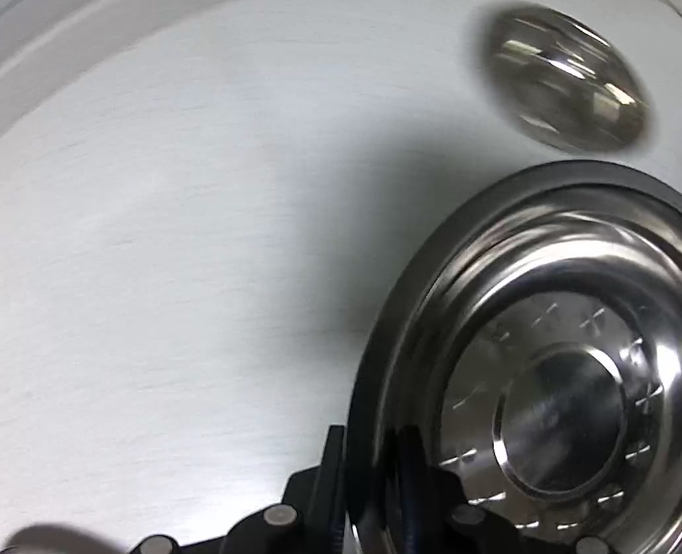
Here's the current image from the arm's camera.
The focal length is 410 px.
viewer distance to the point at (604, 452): 13.9 centimetres.
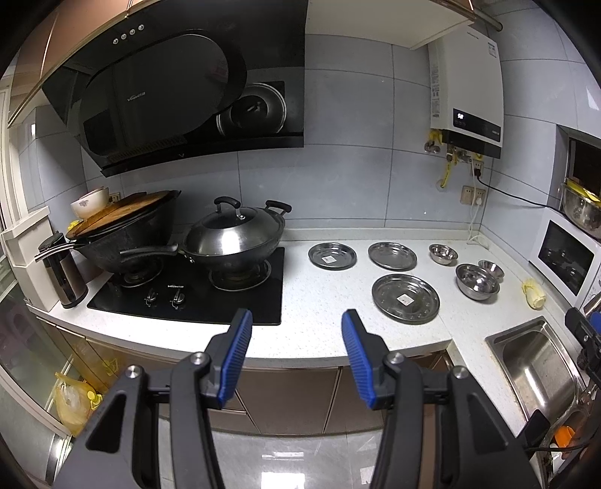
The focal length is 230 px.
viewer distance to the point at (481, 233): 92.4 centimetres.
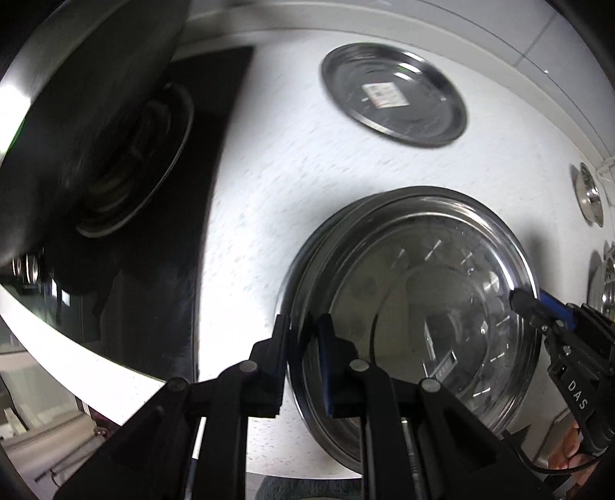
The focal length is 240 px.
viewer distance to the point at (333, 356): 8.4 centimetres.
